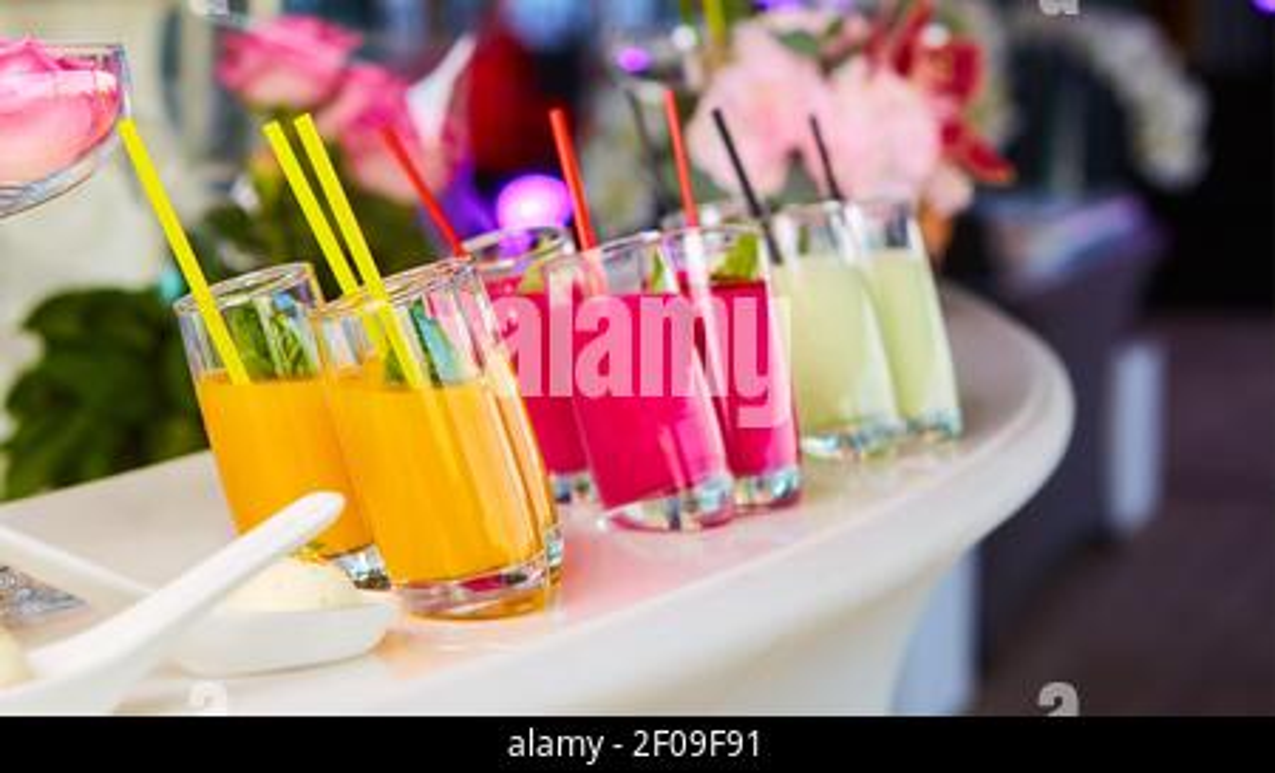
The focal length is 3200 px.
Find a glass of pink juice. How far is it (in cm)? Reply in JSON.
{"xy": [638, 386], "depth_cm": 115.4}
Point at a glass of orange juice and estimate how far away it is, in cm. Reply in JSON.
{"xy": [437, 448], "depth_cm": 104.2}
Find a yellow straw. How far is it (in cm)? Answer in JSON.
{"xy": [355, 242], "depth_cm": 104.5}
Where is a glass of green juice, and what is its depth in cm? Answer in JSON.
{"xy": [834, 338], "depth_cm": 126.8}
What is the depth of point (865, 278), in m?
1.294
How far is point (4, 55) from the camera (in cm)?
102.2
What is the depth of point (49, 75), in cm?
103.4
